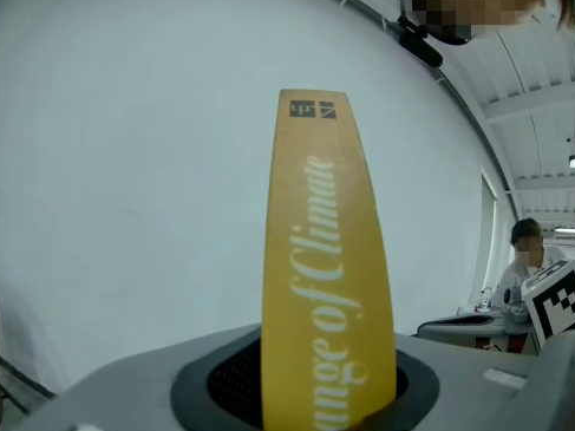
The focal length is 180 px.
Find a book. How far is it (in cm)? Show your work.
Location: (325, 259)
Opposite edges: (263, 273), (386, 273)
Size in pixels = 386 - 263 = 123 px
Actual size ~ 5.3 cm
Depth = focal length * actual size / size in pixels = 180 * 5.3 / 123 = 7.8 cm
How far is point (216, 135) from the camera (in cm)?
47.2
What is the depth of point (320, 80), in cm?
60.6
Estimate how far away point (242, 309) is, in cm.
52.4
